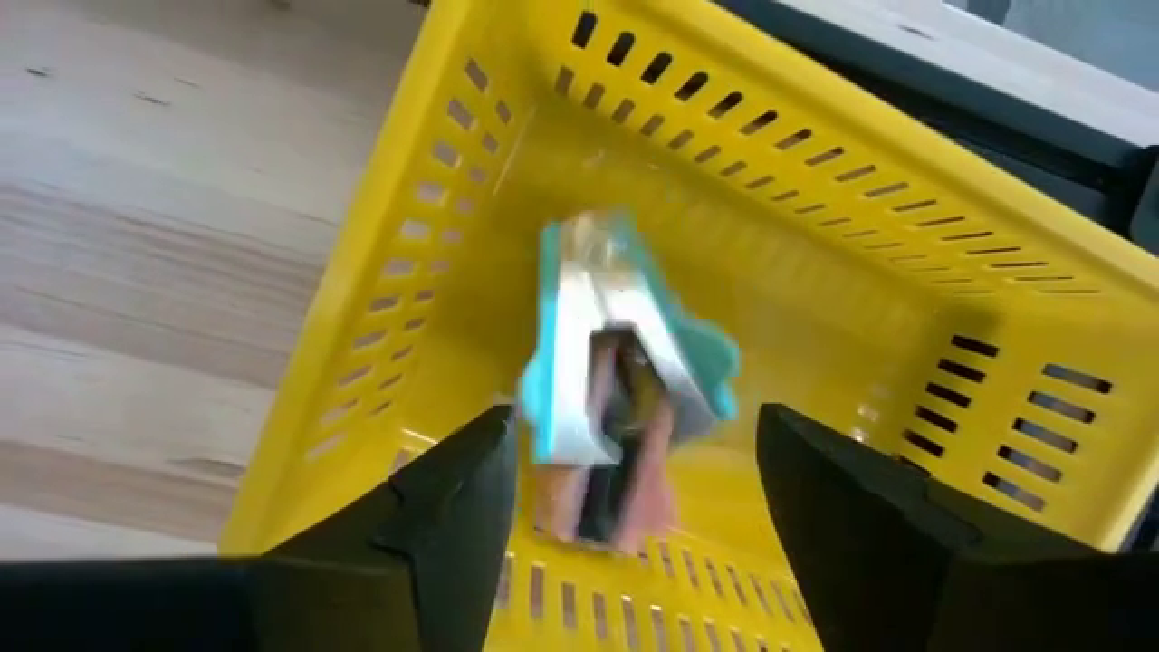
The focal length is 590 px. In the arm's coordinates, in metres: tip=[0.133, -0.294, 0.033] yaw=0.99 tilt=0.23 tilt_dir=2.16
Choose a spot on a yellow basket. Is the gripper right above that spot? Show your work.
Yellow basket: pixel (935, 308)
Spot straight below the gripper: (636, 409)
Gap right in the image ~ 0.088 m
Gap up in the image ~ 0.016 m
Image right, in the arm's axes = (cos(yaw), sin(yaw)) = (cos(0.99), sin(0.99)) = (0.549, 0.836)
Image up, in the arm's axes = (-sin(yaw), cos(yaw)) = (-0.836, 0.549)
Move = gap right * image right + gap up * image up = 0.088 * (0.549, 0.836) + 0.016 * (-0.836, 0.549) = (0.035, 0.082) m
Target = tip + move = (0.133, -0.294) + (0.035, 0.082) = (0.168, -0.212) m
Distance to move = sqrt(0.035**2 + 0.082**2) = 0.089 m
Lined up (within 0.02 m)? 0.089 >= 0.02, so no
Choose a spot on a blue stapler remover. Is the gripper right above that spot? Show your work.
Blue stapler remover: pixel (605, 292)
Spot straight below the gripper: (636, 409)
Gap right in the image ~ -0.006 m
Gap up in the image ~ 0.024 m
Image right, in the arm's axes = (cos(yaw), sin(yaw)) = (cos(0.99), sin(0.99)) = (0.549, 0.836)
Image up, in the arm's axes = (-sin(yaw), cos(yaw)) = (-0.836, 0.549)
Move = gap right * image right + gap up * image up = -0.006 * (0.549, 0.836) + 0.024 * (-0.836, 0.549) = (-0.023, 0.008) m
Target = tip + move = (0.133, -0.294) + (-0.023, 0.008) = (0.110, -0.286) m
Distance to move = sqrt((-0.023)**2 + 0.008**2) = 0.024 m
Lined up (within 0.02 m)? 0.024 >= 0.02, so no
